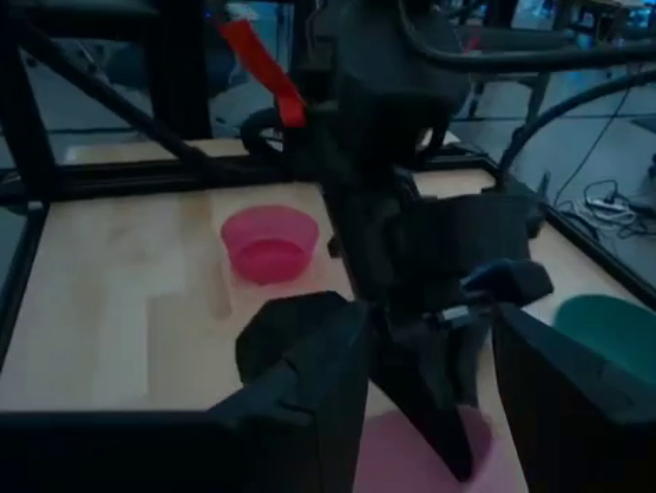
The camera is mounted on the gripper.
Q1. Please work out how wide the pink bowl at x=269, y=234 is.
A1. 0.111 m.

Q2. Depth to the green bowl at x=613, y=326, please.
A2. 0.502 m.

